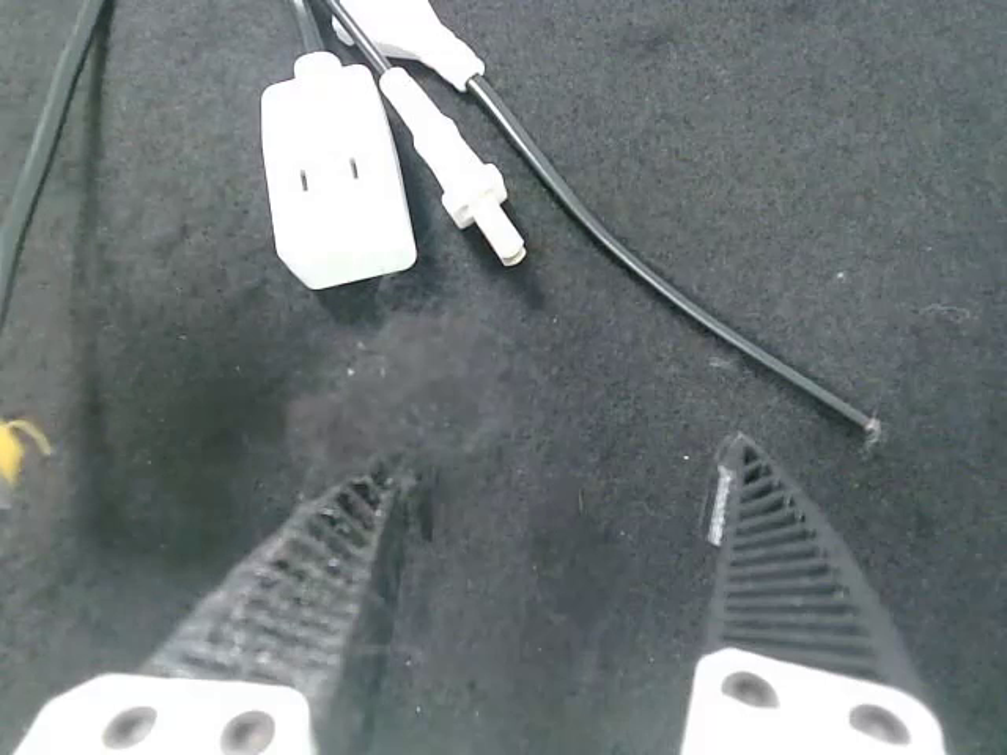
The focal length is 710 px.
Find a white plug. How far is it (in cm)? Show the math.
Pixel: (334, 180)
Edge pixels: (306, 56), (353, 281)
Apparent size = sqrt((353 - 306)**2 + (281 - 56)**2) = 230 px
Real size ~ 5.6 cm
Distance from the camera = focal length * real size / apparent size = 710 * 5.6 / 230 = 17.3 cm
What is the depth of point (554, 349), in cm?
17.4
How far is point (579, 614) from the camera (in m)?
0.16
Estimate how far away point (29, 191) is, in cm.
19.4
